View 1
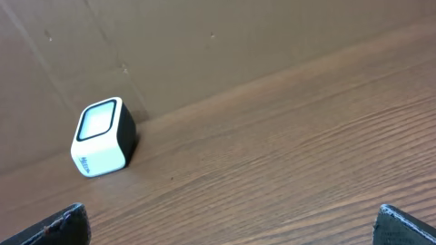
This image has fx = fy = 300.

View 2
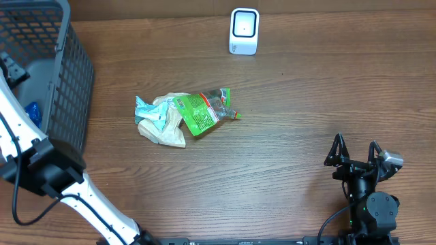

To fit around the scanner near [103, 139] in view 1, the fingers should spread five inches.
